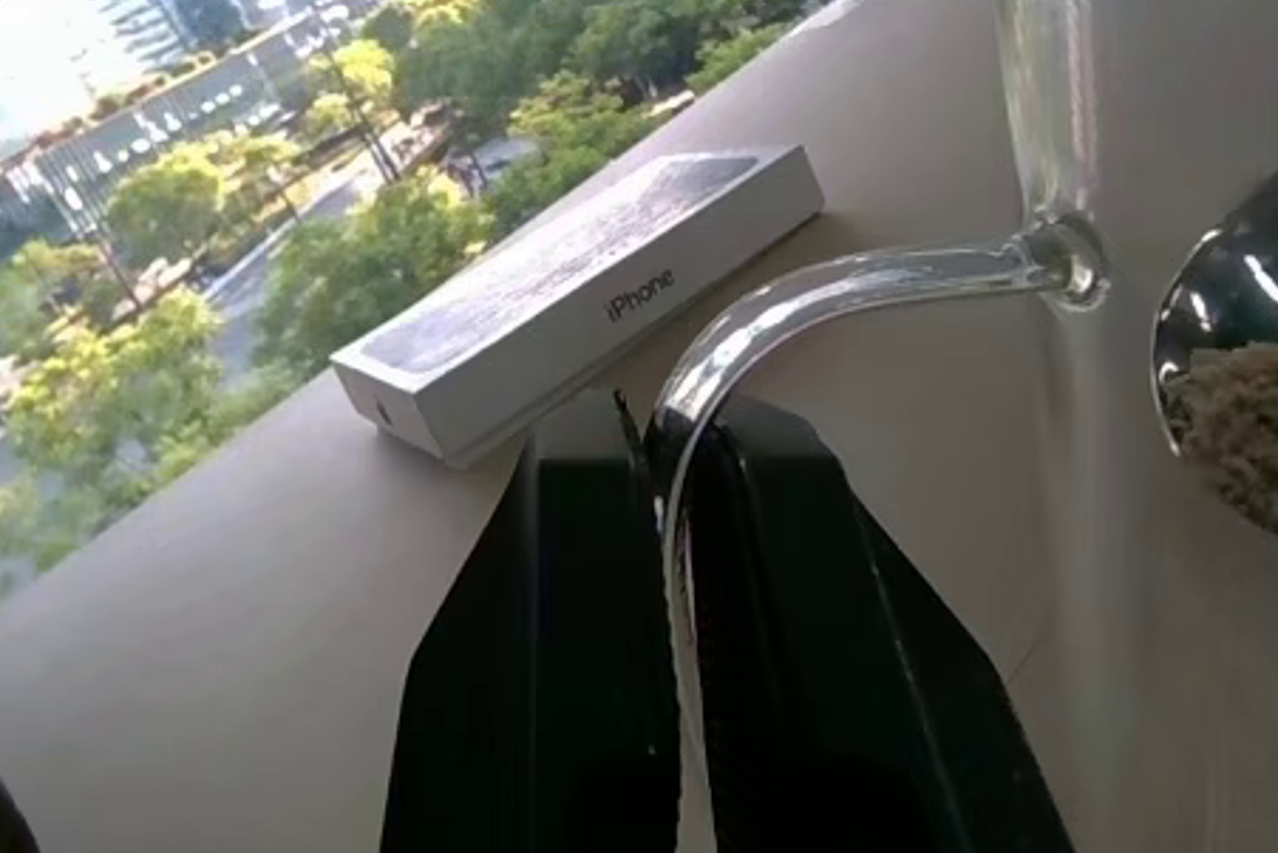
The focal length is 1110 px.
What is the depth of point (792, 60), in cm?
67.6
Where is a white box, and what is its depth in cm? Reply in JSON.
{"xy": [514, 335], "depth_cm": 37.6}
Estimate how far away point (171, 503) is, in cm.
46.8
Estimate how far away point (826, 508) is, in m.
0.074
